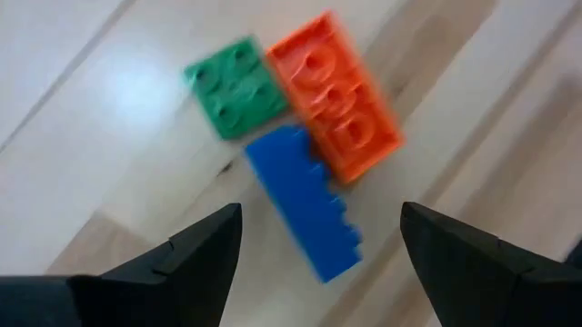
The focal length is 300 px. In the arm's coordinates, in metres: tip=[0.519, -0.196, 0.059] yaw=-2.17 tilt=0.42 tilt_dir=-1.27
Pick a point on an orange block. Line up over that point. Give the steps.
Orange block: at (340, 108)
Where the gripper would land: (314, 214)
Error right in the image ~ 0.013 m
Error up in the image ~ 0.043 m
Image right, in the arm's axes = (cos(yaw), sin(yaw)) = (cos(-2.17), sin(-2.17)) = (-0.564, -0.826)
Image up, in the arm's axes = (-sin(yaw), cos(yaw)) = (0.826, -0.564)
Move = error right * image right + error up * image up = 0.013 * (-0.564, -0.826) + 0.043 * (0.826, -0.564) = (0.028, -0.035) m
Target = tip + move = (0.519, -0.196) + (0.028, -0.035) = (0.547, -0.231) m
Length of the move = sqrt(0.028**2 + (-0.035)**2) = 0.045 m
Lined up already (within 0.02 m)? 0.045 >= 0.02, so no
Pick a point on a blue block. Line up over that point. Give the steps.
Blue block: at (294, 176)
Where the gripper would land: (314, 214)
Error right in the image ~ -0.008 m
Error up in the image ~ 0.015 m
Image right, in the arm's axes = (cos(yaw), sin(yaw)) = (cos(-2.17), sin(-2.17)) = (-0.564, -0.826)
Image up, in the arm's axes = (-sin(yaw), cos(yaw)) = (0.826, -0.564)
Move = error right * image right + error up * image up = -0.008 * (-0.564, -0.826) + 0.015 * (0.826, -0.564) = (0.017, -0.002) m
Target = tip + move = (0.519, -0.196) + (0.017, -0.002) = (0.536, -0.198) m
Length of the move = sqrt(0.017**2 + (-0.002)**2) = 0.017 m
Lined up already (within 0.02 m)? 0.017 < 0.02, so yes
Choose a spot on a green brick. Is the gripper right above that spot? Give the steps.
Green brick: at (235, 87)
Where the gripper would land: (314, 214)
Error right in the image ~ -0.029 m
Error up in the image ~ 0.050 m
Image right, in the arm's axes = (cos(yaw), sin(yaw)) = (cos(-2.17), sin(-2.17)) = (-0.564, -0.826)
Image up, in the arm's axes = (-sin(yaw), cos(yaw)) = (0.826, -0.564)
Move = error right * image right + error up * image up = -0.029 * (-0.564, -0.826) + 0.050 * (0.826, -0.564) = (0.058, -0.004) m
Target = tip + move = (0.519, -0.196) + (0.058, -0.004) = (0.577, -0.200) m
Length of the move = sqrt(0.058**2 + (-0.004)**2) = 0.058 m
Lined up (within 0.02 m)? 0.058 >= 0.02, so no
